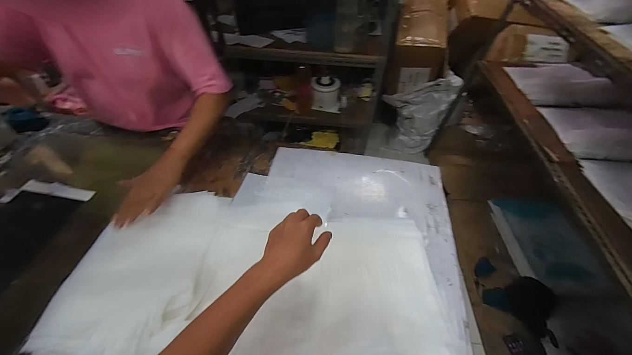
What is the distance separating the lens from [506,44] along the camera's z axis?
5.101 ft

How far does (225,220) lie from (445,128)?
5.526ft

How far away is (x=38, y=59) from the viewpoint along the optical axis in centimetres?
85.2

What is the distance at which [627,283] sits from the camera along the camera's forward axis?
685 mm

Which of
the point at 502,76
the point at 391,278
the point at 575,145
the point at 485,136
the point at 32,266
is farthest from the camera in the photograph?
the point at 485,136

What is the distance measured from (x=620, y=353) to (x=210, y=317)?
1.638m

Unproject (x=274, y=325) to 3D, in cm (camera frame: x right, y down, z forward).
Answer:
(-6.5, 23.4, 43.2)

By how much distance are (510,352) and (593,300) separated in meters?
0.427

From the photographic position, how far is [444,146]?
6.228 ft

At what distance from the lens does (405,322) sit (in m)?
0.453

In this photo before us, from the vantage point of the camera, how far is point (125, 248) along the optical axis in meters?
0.538

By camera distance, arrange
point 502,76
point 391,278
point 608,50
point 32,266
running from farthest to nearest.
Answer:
point 502,76
point 608,50
point 32,266
point 391,278

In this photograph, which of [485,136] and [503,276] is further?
[485,136]

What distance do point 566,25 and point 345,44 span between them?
82.4cm

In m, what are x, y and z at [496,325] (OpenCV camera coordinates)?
(0.811, 0.667, 1.232)

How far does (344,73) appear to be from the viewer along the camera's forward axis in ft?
5.471

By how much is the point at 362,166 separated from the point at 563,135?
85.5 centimetres

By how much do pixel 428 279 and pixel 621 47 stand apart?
945mm

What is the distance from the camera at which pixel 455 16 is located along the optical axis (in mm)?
1887

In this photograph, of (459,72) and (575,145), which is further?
(459,72)

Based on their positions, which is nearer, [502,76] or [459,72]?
[502,76]

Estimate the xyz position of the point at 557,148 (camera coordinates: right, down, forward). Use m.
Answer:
(0.887, -0.106, 1.005)

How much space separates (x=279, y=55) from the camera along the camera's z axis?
1.401 metres
